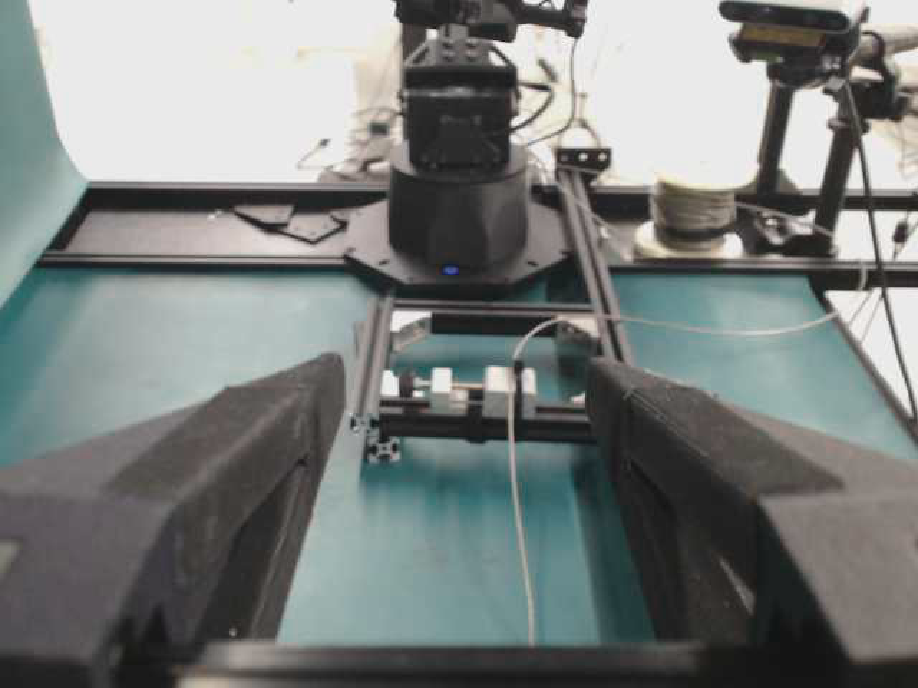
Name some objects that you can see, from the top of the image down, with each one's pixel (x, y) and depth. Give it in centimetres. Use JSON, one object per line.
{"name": "black metal plate", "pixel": [261, 215], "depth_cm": 87.7}
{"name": "cable spool", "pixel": [694, 220], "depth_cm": 81.0}
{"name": "black metal plate", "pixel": [314, 230], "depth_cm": 85.6}
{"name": "black metal plate", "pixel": [367, 245], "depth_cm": 79.0}
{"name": "black aluminum frame", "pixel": [385, 419], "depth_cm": 57.0}

